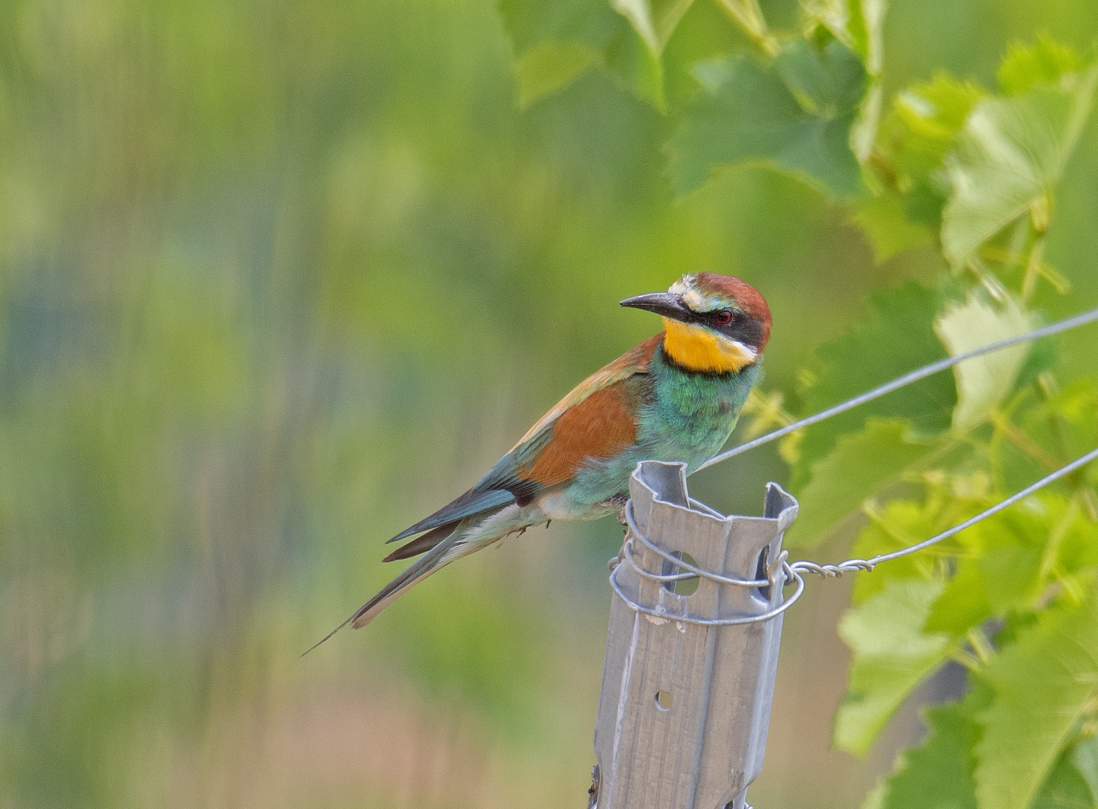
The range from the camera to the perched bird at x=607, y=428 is 64.2 cm.
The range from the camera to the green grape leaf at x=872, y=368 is 61.6 cm.
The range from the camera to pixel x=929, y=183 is 63.4 cm.
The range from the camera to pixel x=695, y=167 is 59.3 cm.
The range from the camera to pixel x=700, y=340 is 62.6 cm.
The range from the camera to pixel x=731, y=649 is 43.2 cm.
